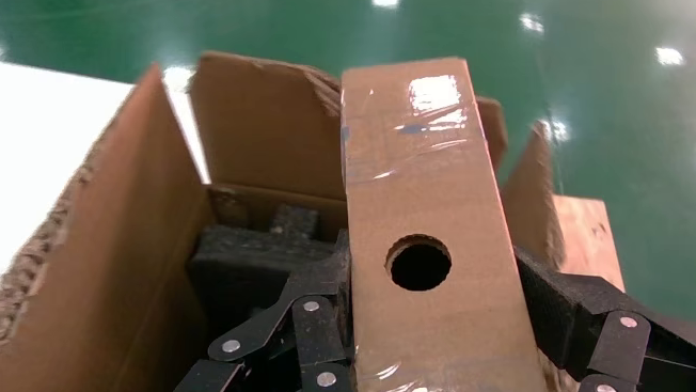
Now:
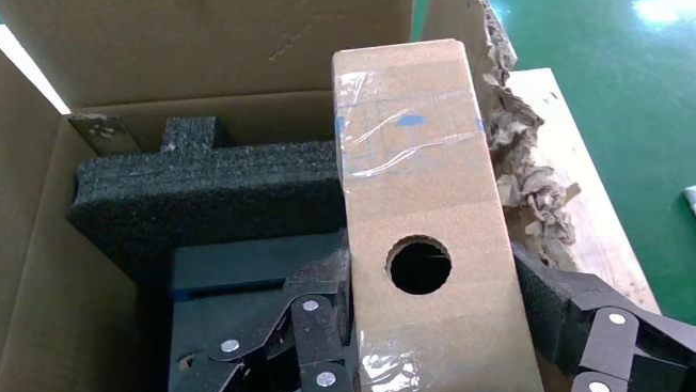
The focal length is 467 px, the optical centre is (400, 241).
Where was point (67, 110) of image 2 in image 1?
[208, 182]
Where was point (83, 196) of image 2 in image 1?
[203, 253]
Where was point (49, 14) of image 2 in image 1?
[228, 123]
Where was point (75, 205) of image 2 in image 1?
[194, 259]
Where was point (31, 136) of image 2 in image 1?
[182, 201]
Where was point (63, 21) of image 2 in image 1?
[235, 129]
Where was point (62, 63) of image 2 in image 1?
[221, 153]
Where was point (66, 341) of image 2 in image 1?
[155, 367]
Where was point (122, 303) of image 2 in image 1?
[196, 341]
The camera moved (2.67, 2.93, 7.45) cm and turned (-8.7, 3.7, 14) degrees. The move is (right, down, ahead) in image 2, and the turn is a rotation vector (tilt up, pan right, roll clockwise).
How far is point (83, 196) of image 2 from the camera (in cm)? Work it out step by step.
In image 1: (203, 253)
Lens distortion: small
Corrected for the turn = (203, 253) rotated by (8.7, -3.7, -14) degrees = (167, 234)
Disparity in x = 167 - 83 = 84 px
Pixels from centre = 167 - 400 = -233 px
Depth = (focal length * move right - pixels from centre * move ahead) / disparity = (467 * 2.67 - (-233) * 7.45) / 84 = (1246.89 - (-1735.85)) / 84 = 2982.74 / 84 = 35.5 cm
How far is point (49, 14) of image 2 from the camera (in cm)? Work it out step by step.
In image 1: (228, 123)
Lens distortion: small
Corrected for the turn = (228, 123) rotated by (8.7, -3.7, -14) degrees = (150, 94)
Disparity in x = 150 - 49 = 101 px
Pixels from centre = 150 - 400 = -250 px
Depth = (focal length * move right - pixels from centre * move ahead) / disparity = (467 * 2.67 - (-250) * 7.45) / 101 = (1246.89 - (-1862.5)) / 101 = 3109.39 / 101 = 30.8 cm
